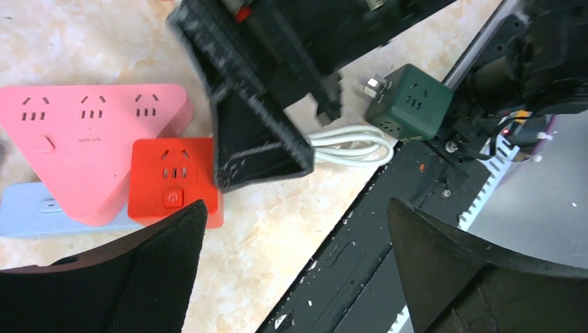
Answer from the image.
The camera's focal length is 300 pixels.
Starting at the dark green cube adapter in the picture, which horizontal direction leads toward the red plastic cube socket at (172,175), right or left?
left

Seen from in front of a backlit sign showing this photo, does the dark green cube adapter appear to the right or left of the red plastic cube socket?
right

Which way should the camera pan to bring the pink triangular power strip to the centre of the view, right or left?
left

